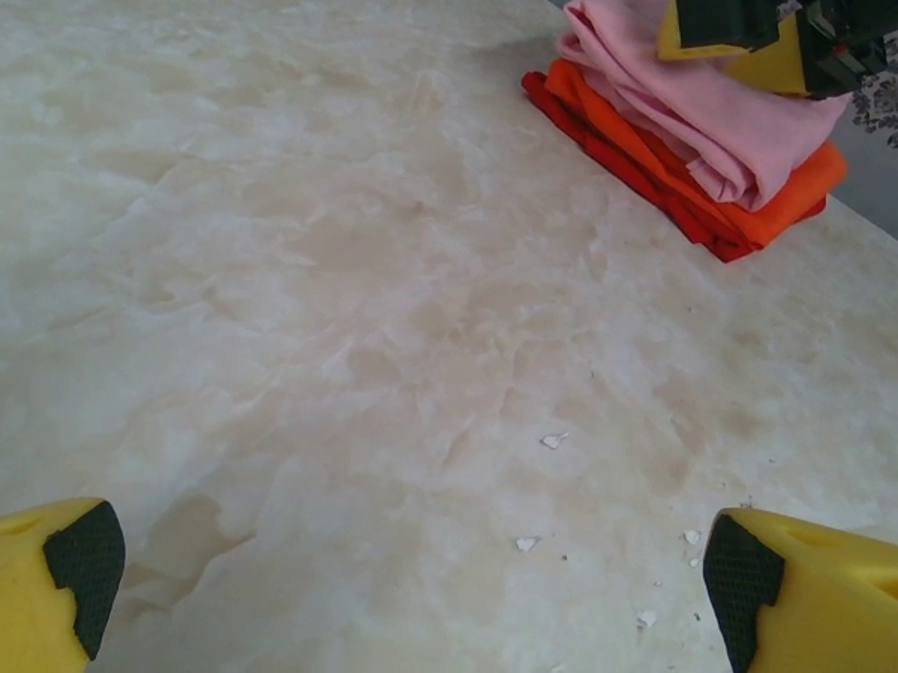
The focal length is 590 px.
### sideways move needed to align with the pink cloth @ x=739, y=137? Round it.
It comes to 20 centimeters right.

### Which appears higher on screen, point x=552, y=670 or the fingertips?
In the picture, the fingertips appear higher than point x=552, y=670.

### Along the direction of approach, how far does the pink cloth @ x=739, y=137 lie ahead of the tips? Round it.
Approx. 31 centimeters.

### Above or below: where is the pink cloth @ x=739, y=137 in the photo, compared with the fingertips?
The pink cloth @ x=739, y=137 appears above the fingertips in the photo.

